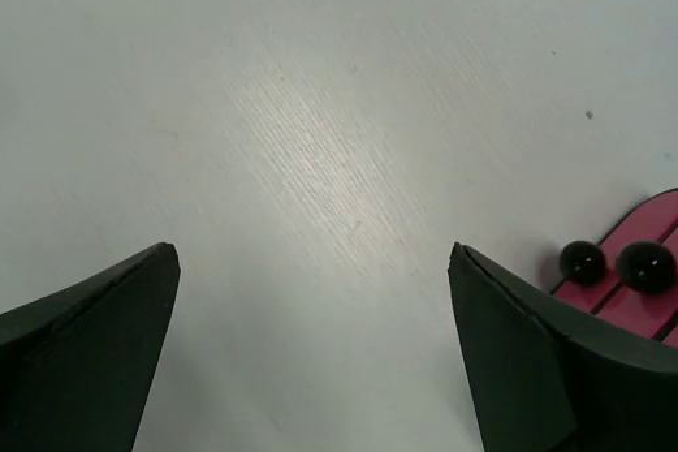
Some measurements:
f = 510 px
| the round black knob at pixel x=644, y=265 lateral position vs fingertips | right: 17.7cm |
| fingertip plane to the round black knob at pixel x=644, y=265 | 6.8cm |
